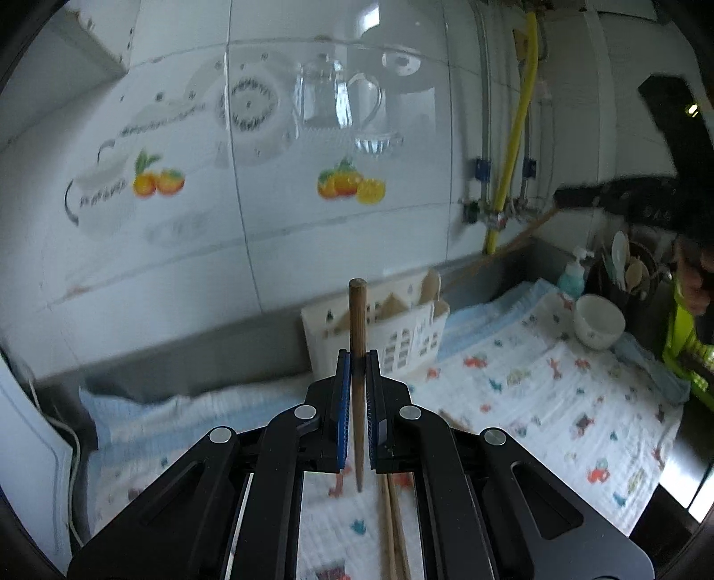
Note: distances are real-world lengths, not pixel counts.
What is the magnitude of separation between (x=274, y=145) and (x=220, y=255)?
0.481ft

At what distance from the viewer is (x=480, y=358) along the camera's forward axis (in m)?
0.418

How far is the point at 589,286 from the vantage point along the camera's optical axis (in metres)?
0.471

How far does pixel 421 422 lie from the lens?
73 mm

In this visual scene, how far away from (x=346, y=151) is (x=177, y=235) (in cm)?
23.4

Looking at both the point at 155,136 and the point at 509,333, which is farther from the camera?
the point at 509,333

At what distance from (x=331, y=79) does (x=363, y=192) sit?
6.43 inches

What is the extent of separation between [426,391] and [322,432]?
334mm

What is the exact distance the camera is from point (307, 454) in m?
0.065

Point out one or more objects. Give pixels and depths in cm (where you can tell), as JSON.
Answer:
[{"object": "white bowl", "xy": [598, 319]}, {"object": "utensil pot", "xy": [629, 268]}, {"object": "wooden chopstick", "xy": [357, 321]}, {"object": "white utensil holder", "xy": [402, 335], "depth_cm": 32.2}, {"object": "printed cloth", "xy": [536, 402], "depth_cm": 32.2}]

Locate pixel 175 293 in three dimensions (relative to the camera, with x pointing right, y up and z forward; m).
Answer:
(-0.233, -0.007, 0.292)

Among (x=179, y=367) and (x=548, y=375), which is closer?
(x=179, y=367)

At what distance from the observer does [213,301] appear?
1.058ft

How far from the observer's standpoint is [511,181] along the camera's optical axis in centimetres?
45.6

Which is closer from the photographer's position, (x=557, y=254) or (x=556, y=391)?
(x=556, y=391)

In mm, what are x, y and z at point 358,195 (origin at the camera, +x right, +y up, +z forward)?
(-1, 125, 358)

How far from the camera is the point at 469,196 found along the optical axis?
17.77 inches

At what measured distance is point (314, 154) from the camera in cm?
30.5
